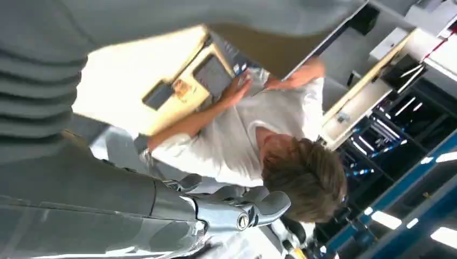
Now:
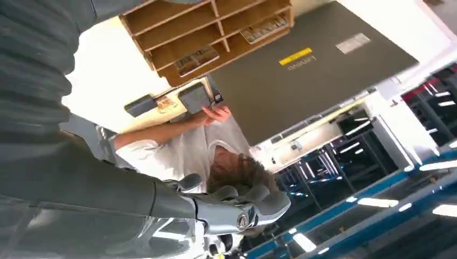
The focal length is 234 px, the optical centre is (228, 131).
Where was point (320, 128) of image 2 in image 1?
[363, 91]
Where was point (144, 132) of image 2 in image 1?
[174, 127]
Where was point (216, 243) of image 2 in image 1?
[288, 236]
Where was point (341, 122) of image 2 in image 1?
[387, 77]
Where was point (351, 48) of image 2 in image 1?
out of view
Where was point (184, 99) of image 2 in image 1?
[199, 77]
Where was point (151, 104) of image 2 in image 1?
[167, 90]
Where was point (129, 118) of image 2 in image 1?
[152, 114]
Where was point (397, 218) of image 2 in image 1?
out of view
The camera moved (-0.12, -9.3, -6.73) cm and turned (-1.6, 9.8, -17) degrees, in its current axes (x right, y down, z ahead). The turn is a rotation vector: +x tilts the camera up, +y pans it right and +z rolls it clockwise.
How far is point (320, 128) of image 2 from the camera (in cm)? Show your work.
Match in image 1: (363, 91)
Lens distortion: small
Without the rotation = (363, 91) rotated by (1.6, -9.8, 17) degrees = (321, 120)
Disparity in y = 120 - 128 = -8 px, too small to triangulate
Depth ~ 293.7 cm
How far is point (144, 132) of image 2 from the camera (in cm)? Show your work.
Match in image 1: (174, 127)
Lens distortion: small
Without the rotation = (174, 127) rotated by (1.6, -9.8, 17) degrees = (135, 97)
Disparity in y = 97 - 132 = -35 px
Pixels from centre = 97 - 131 = -34 px
Depth = (focal length * move down - pixels from centre * move ahead) / disparity = (234 * (-9.3) - (-34) * (-6.73)) / (-35) = (-2176.2 - 228.82) / (-35) = -2405.02 / (-35) = 68.7 cm
